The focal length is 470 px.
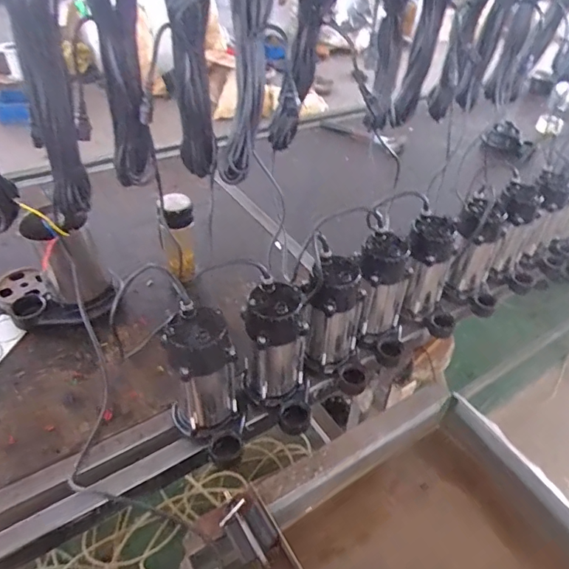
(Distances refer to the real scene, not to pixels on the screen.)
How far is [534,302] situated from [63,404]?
6.722 ft

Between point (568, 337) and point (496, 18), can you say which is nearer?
point (496, 18)

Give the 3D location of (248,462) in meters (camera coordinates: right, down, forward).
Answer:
(-0.118, 0.593, 1.586)

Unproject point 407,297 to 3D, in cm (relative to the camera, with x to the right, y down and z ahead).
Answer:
(25.9, 2.8, 97.7)

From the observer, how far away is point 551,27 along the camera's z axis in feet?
3.741

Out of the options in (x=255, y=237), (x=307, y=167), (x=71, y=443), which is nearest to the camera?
(x=71, y=443)

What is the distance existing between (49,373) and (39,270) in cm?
20.3

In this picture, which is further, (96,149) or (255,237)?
(96,149)

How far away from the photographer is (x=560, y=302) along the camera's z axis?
2.114 meters

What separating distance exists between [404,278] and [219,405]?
40.3 cm

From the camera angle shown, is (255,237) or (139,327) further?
(255,237)

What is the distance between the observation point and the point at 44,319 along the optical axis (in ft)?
3.141

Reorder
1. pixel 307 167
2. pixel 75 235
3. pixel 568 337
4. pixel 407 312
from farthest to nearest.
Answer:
pixel 568 337 > pixel 307 167 > pixel 407 312 > pixel 75 235

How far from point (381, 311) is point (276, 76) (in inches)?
18.64

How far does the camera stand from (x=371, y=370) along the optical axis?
3.701 ft

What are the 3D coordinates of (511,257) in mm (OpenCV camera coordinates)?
(541, -65, 1096)

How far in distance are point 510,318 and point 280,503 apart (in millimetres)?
1771

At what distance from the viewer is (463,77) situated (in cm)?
109.0

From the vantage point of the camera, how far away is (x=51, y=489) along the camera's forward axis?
0.739 m

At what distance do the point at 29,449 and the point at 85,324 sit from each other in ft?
0.900

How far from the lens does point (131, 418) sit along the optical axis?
2.700ft

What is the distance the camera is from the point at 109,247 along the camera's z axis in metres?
1.174

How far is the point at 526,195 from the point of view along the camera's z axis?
3.325 ft
